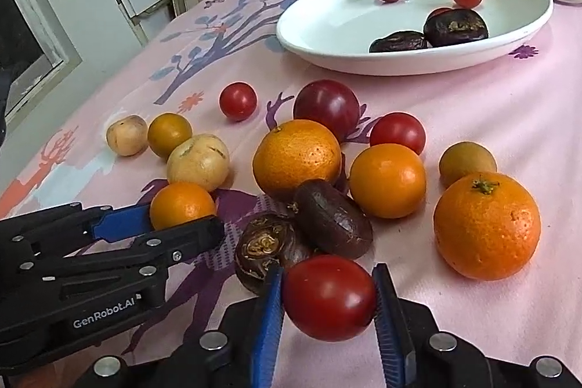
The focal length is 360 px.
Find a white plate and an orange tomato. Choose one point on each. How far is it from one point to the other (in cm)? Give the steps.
White plate: pixel (331, 25), depth ≈ 34.3 cm
Orange tomato: pixel (386, 174), depth ≈ 15.8 cm
Offset in the image plane ≈ 16.1 cm
Depth offset = 34.3 - 15.8 = 18.5 cm
Distance = √(offset in the image plane² + depth offset²) = √(16.1² + 18.5²) = 24.5 cm
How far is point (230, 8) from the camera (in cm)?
52.9
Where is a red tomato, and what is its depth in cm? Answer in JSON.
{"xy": [328, 295], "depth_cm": 10.3}
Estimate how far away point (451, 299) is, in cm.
13.8
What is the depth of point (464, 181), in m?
0.136
